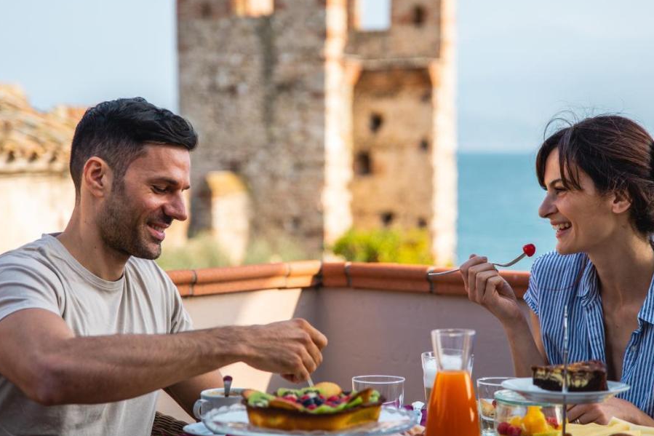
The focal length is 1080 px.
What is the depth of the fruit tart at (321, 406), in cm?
196.5
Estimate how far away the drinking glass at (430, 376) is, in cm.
249.0
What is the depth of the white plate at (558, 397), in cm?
210.4
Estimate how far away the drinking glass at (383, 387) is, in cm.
239.6
